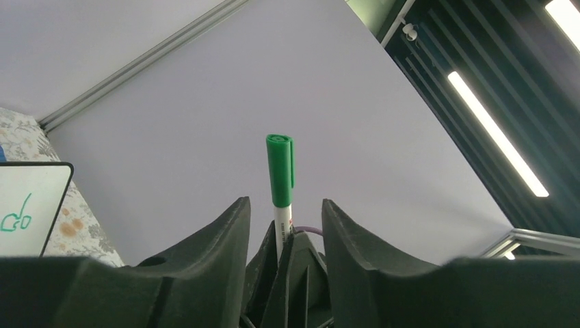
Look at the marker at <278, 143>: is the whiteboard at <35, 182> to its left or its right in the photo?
Left

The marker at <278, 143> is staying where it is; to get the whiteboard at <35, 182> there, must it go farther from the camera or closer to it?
Closer

